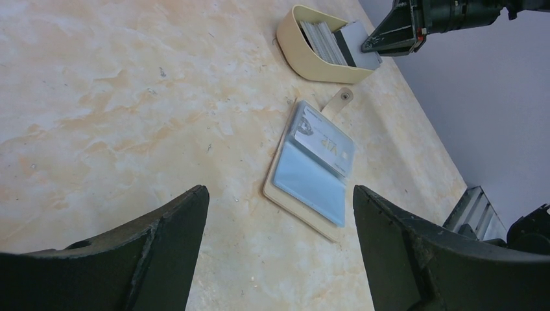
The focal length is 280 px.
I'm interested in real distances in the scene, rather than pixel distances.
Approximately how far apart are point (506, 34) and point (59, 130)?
78.9cm

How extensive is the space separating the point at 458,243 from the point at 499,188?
2.493 ft

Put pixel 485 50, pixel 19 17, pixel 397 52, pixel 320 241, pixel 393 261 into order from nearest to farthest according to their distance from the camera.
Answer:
pixel 393 261 < pixel 19 17 < pixel 320 241 < pixel 397 52 < pixel 485 50

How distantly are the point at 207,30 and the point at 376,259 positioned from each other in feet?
0.985

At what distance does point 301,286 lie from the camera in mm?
253

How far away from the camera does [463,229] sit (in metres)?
0.509

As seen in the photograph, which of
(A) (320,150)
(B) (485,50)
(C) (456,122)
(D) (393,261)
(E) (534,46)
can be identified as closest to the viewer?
(D) (393,261)

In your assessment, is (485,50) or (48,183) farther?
(485,50)

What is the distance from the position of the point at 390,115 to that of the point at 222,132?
0.373m

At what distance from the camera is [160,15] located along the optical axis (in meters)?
0.283

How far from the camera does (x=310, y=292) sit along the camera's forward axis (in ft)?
0.841

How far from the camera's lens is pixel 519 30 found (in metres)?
0.577

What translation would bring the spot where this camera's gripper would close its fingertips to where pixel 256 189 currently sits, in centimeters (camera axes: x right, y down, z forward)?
(-2.2, 1.3, 11.8)

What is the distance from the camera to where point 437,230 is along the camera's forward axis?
0.290 feet

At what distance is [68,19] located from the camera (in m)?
0.222

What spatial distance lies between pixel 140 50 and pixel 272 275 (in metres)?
0.232

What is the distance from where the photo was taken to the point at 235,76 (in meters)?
0.314

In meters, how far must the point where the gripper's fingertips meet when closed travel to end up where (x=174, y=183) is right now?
0.109

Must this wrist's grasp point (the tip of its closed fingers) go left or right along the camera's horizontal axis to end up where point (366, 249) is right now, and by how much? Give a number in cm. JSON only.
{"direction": "right", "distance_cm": 3.9}

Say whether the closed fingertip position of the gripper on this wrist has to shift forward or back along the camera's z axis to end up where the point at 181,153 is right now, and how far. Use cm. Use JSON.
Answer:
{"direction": "forward", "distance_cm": 8.6}

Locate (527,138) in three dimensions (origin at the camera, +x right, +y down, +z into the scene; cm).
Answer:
(54.5, -3.7, 60.9)

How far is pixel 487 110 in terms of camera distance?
64.3 centimetres

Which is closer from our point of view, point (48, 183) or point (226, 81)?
point (48, 183)

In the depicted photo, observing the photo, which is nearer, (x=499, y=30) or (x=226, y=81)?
(x=226, y=81)

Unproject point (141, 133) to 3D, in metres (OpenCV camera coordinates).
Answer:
(-0.109, -0.018, 0.220)

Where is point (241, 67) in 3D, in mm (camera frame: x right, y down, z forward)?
(-44, -103, 326)

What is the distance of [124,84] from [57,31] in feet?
0.193
